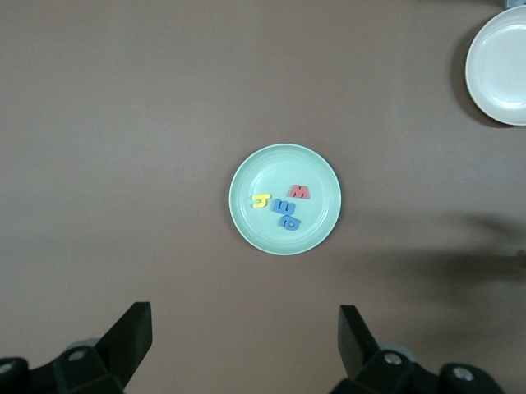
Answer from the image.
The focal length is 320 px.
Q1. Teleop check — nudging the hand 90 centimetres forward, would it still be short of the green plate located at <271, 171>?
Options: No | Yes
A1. No

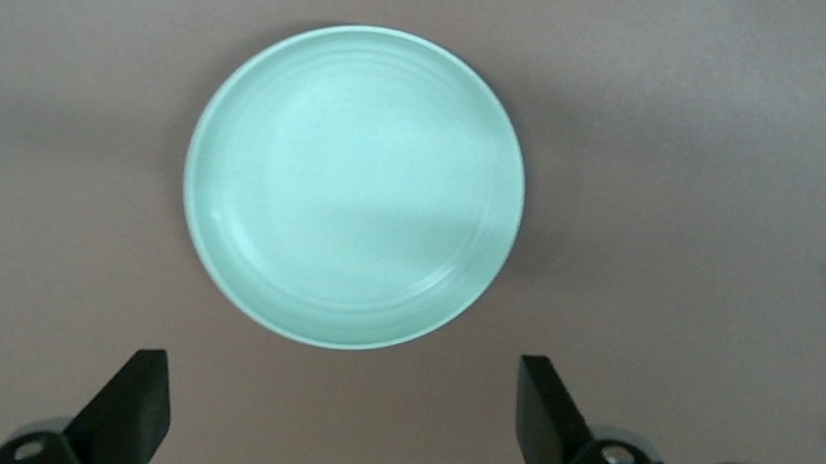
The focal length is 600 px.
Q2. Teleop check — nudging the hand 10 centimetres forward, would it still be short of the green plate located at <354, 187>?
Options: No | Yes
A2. Yes

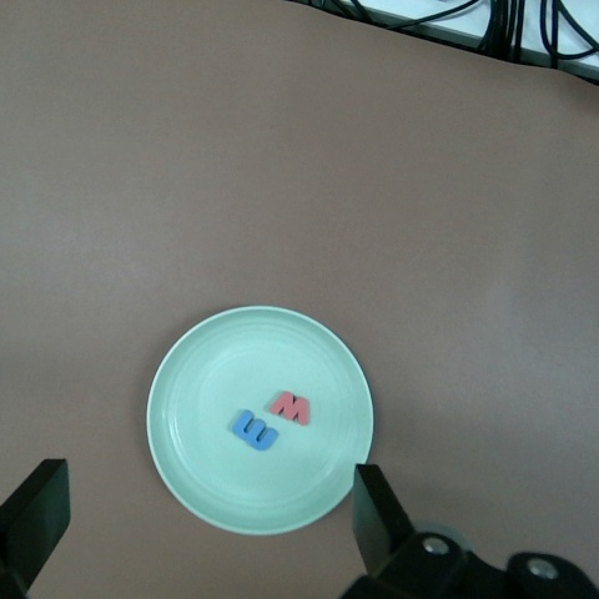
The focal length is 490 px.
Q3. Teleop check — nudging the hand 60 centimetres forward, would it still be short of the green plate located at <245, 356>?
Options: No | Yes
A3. No

